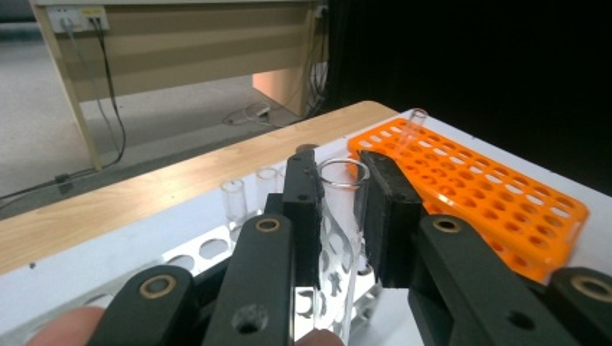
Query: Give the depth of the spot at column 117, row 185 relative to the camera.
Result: 0.389 meters.
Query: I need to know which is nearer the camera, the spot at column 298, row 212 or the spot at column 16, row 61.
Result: The spot at column 298, row 212.
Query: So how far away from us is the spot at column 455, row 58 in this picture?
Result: 1.119 meters.
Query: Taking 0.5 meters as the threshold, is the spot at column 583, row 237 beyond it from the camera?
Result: No.
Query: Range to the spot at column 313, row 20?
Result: 1.681 meters.
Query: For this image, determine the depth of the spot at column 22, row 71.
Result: 2.323 meters.
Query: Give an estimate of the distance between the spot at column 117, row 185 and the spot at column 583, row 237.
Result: 0.562 meters.
